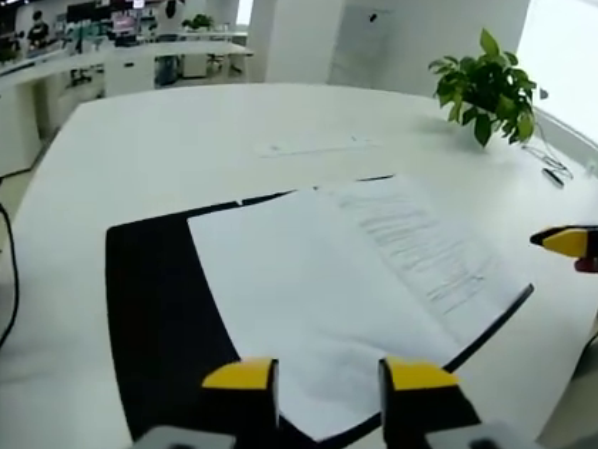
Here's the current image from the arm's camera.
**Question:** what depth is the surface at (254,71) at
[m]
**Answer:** ~2.777 meters.

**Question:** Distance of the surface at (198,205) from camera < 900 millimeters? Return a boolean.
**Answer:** True

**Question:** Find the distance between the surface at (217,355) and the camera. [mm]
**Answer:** ~230 millimeters.

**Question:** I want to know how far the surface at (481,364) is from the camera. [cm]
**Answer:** ~23.7 centimeters.

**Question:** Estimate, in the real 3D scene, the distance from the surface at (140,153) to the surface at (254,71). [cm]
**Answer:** ~269.2 centimeters.

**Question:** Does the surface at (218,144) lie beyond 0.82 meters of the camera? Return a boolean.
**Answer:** False

